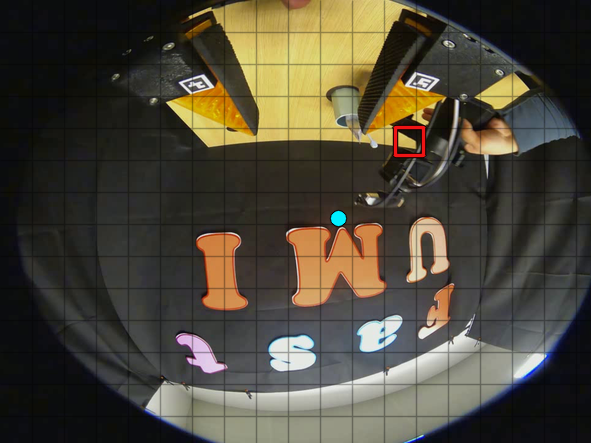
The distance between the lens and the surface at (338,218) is 0.680 m.
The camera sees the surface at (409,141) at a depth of 0.699 m.
